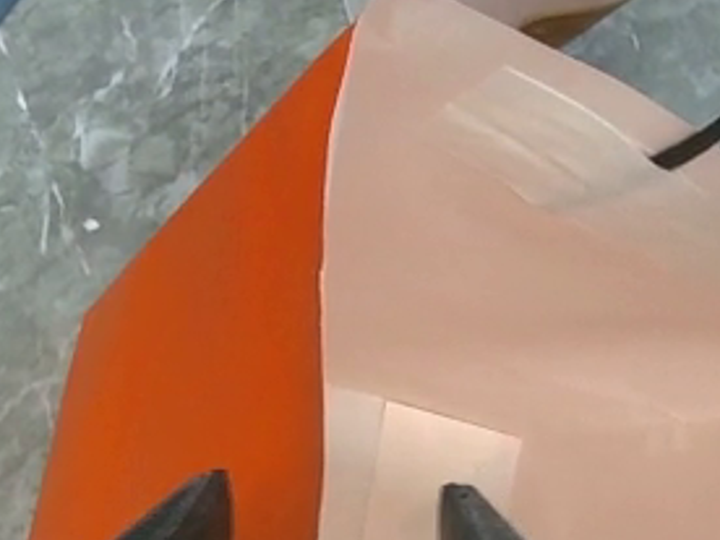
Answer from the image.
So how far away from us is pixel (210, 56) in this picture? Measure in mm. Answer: 463 mm
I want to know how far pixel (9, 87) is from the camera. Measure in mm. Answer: 419 mm
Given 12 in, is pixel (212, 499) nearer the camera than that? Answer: yes
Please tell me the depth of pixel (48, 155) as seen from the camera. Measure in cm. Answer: 41.9 cm
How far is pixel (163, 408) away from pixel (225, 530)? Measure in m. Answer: 0.106 m
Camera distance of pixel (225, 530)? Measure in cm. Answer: 13.8 cm
